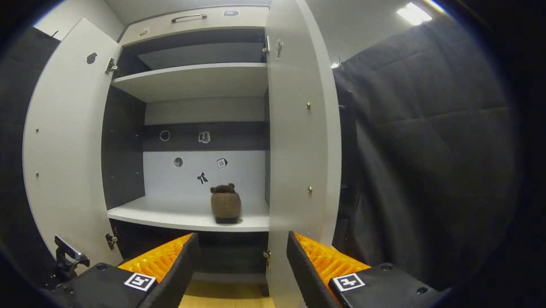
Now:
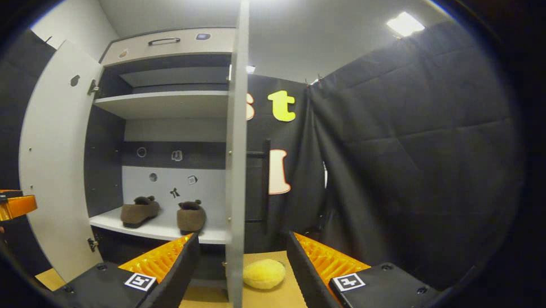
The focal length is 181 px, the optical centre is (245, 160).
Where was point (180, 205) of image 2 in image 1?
[212, 190]
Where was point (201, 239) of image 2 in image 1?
[238, 227]
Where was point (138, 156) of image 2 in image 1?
[161, 140]
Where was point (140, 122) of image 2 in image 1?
[162, 104]
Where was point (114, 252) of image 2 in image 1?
[136, 248]
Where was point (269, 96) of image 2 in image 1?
hidden
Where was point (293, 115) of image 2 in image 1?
hidden
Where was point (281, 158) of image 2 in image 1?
hidden
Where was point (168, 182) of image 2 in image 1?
[195, 166]
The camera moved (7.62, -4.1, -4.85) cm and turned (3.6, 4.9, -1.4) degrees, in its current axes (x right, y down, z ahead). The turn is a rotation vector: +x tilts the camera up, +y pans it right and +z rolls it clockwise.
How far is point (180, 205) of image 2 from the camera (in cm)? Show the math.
Same point in image 1: (212, 190)
Lens distortion: too large to triangulate
Depth by eye ~ 59.8 cm
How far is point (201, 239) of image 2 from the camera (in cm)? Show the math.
Same point in image 1: (238, 227)
Lens distortion: too large to triangulate
Depth by eye ~ 43.9 cm
